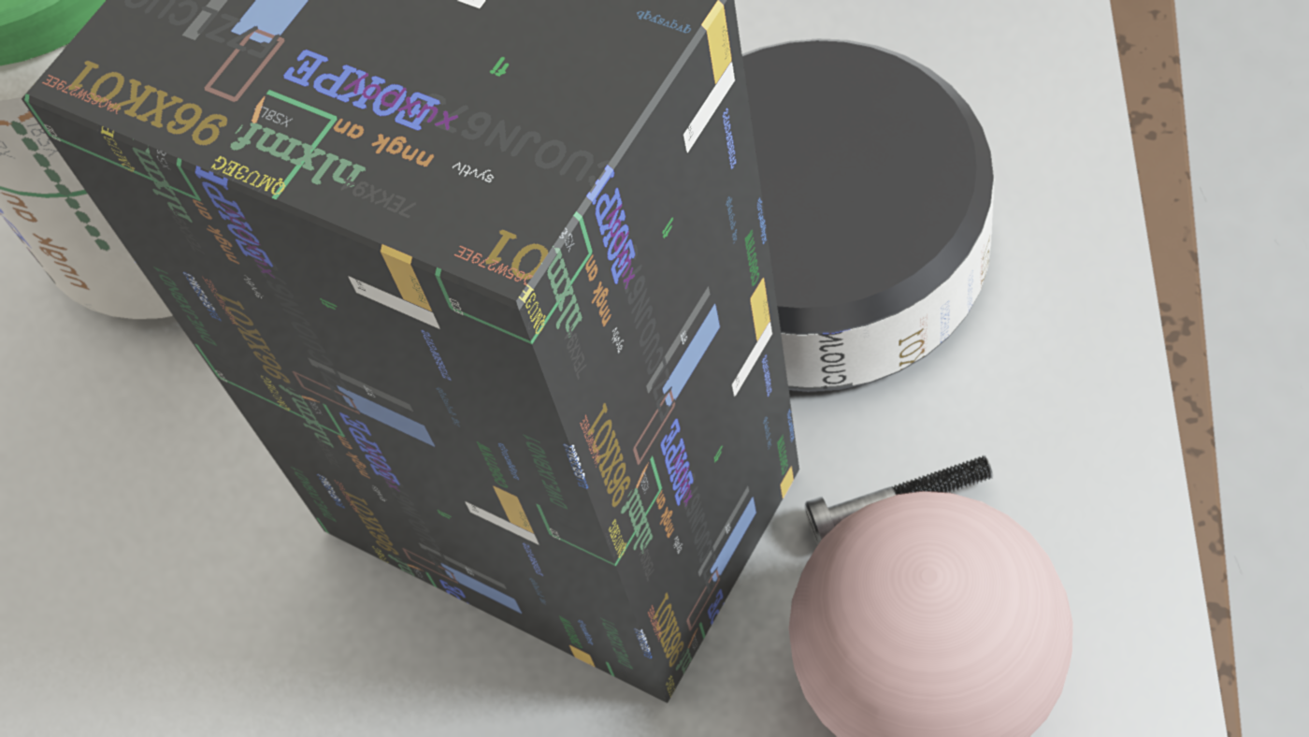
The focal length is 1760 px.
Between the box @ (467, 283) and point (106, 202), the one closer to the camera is the box @ (467, 283).
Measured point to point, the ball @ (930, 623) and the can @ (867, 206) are 11.3cm apart.
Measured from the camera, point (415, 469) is 33.6cm away.
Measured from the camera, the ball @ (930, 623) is 32.9cm away.
